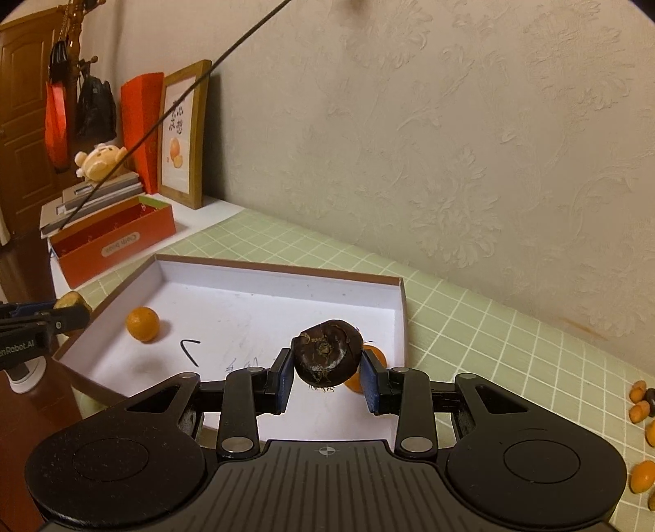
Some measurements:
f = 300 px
Would you say point (120, 73) or the lid seen at (286, 270) is farther from the camera?

I'd go with point (120, 73).

Now determine: point (270, 113) or the green checked cloth seen at (491, 335), which is farther from the camera?

It would be point (270, 113).

How far is the lid seen at (286, 270) away from the green checked cloth seen at (491, 335) in inches? Round it.

roughly 10 inches

